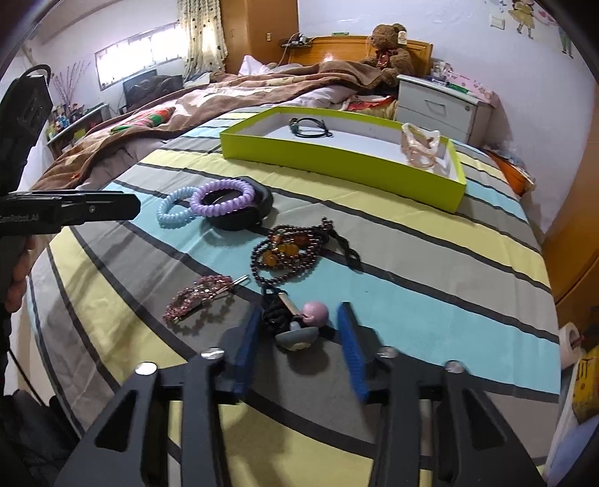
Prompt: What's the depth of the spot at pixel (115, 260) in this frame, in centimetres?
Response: About 15.6 cm.

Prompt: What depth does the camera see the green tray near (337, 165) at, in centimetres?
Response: About 20.8 cm.

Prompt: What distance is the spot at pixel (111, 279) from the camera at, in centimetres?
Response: About 14.3 cm.

